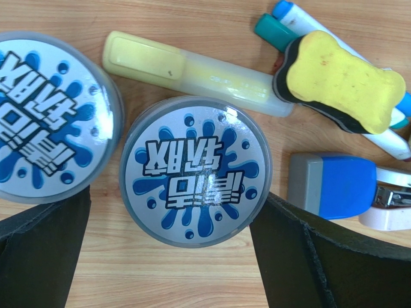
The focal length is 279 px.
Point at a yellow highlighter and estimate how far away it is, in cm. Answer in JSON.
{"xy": [194, 73], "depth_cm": 15.9}
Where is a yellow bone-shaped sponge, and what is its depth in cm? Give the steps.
Position in the image: (341, 80)
Opposite edges: (284, 57), (393, 109)
Size in pixels = √((393 − 284)² + (109 − 57)²) = 121 px
Actual size ≈ 7.2 cm
Distance = focal length × actual size ÷ size in pixels = 279 × 7.2 ÷ 121 = 16.6 cm
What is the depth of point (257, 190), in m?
0.11
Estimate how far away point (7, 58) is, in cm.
9.2
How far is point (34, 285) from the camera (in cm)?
8.8
